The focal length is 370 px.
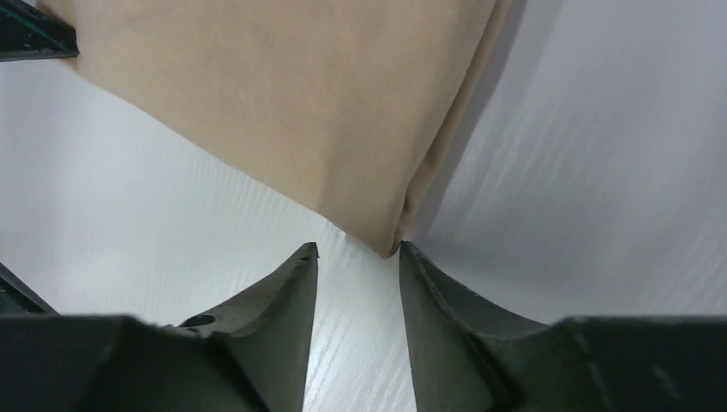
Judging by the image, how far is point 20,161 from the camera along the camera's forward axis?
277 mm

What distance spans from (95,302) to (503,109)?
0.993ft

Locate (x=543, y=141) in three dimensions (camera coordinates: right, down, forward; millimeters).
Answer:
(61, -22, 123)

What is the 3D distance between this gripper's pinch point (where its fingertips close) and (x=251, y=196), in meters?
0.066

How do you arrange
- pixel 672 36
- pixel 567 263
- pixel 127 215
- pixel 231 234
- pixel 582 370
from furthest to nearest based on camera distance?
1. pixel 127 215
2. pixel 231 234
3. pixel 567 263
4. pixel 672 36
5. pixel 582 370

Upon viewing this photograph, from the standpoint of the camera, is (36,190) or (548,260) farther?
(36,190)

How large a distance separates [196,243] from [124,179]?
0.066m

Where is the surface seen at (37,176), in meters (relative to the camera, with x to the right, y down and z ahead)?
(-0.239, -0.023, 0.270)

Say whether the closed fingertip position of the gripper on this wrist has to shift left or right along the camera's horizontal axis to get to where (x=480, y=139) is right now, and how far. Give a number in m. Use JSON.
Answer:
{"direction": "right", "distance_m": 0.044}

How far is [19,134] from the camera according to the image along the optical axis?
269 millimetres

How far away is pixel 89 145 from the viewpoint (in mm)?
233

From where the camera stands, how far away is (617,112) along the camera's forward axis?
0.371 ft

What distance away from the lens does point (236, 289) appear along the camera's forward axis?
20.1cm

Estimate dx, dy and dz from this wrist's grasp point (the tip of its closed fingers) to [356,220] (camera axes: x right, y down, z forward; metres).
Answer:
(-0.001, -0.012, 0.001)

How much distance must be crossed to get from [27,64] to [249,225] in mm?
204

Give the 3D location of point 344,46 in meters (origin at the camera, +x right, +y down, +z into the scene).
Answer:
(-0.006, -0.058, 0.134)

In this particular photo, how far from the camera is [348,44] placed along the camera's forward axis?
133 mm

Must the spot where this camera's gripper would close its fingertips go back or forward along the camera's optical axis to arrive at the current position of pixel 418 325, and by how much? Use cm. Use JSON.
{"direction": "back", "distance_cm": 5.2}

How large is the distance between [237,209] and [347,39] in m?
0.102

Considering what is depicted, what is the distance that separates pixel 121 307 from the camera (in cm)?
25.6

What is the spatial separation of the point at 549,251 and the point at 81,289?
317 mm

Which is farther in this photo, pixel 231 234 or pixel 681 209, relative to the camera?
pixel 231 234

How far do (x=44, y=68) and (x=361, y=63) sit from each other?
0.233m

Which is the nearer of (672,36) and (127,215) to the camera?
(672,36)

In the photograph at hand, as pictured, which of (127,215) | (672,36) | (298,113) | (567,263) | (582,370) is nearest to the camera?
(582,370)

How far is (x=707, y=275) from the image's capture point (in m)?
0.112

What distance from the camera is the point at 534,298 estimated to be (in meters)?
0.135
